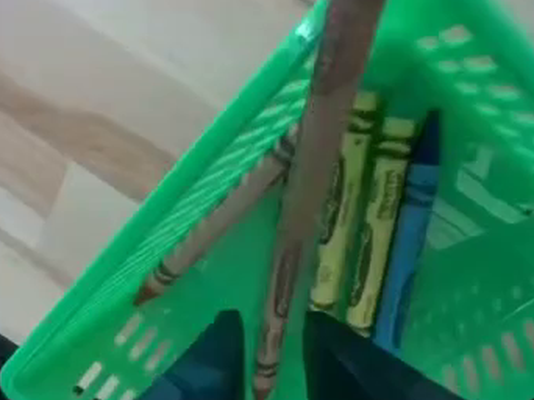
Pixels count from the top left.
The blue crayon at (423, 171) must be brought in line with the gripper. Does it move left or right in the image?
Answer:
left
From the blue crayon at (423, 171) to the yellow-green crayon at (397, 128): what is the 3D move in camera-relative left/right, up/down and forward/back? [inches]
Answer:
left: 0.3 in / up: 0.5 in / back: 0.0 in
